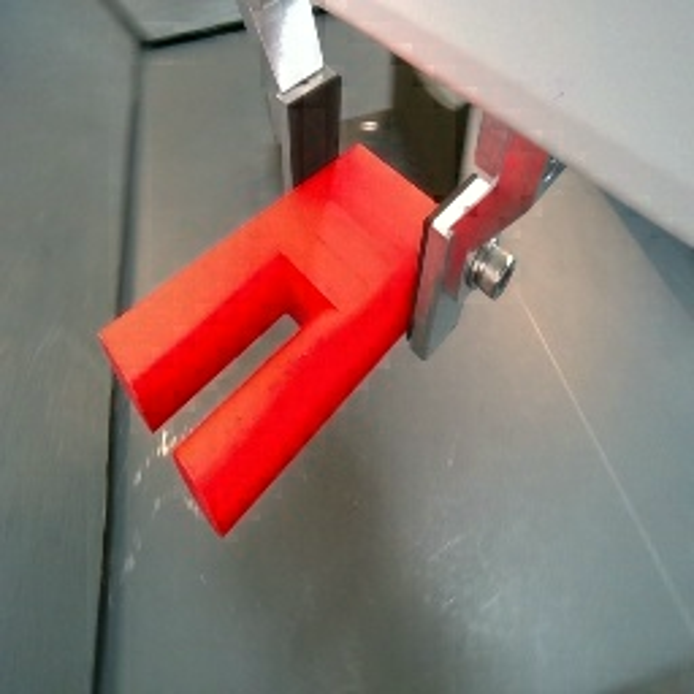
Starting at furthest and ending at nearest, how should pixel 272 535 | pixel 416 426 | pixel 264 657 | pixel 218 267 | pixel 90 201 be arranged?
1. pixel 90 201
2. pixel 416 426
3. pixel 272 535
4. pixel 264 657
5. pixel 218 267

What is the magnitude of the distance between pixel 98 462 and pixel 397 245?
174 mm

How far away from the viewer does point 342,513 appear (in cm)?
21.1

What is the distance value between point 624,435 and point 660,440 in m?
0.017

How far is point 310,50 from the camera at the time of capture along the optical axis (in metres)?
0.142

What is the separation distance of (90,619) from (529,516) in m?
0.204

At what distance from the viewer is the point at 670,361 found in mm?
240

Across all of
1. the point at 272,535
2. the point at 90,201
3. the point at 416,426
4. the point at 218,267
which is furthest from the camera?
the point at 90,201

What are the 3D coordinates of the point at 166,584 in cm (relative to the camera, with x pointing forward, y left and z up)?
(19.9, 8.1, -8.3)

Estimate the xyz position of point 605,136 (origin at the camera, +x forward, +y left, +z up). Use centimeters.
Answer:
(5.8, -3.7, 2.2)

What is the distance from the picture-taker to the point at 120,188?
319mm

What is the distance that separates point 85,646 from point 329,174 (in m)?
0.177

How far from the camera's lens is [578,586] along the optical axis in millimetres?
190

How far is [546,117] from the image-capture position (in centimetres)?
6.3

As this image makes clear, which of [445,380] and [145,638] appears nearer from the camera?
[145,638]

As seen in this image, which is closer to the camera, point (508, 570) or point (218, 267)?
point (218, 267)

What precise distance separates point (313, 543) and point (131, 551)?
0.090 m

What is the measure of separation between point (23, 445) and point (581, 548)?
0.262m

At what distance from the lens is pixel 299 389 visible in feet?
0.382

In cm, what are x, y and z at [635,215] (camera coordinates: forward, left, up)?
(29.6, -20.9, 7.1)

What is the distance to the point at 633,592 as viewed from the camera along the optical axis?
0.187 metres

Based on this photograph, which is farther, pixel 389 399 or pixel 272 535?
pixel 389 399

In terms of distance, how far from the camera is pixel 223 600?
0.639 feet
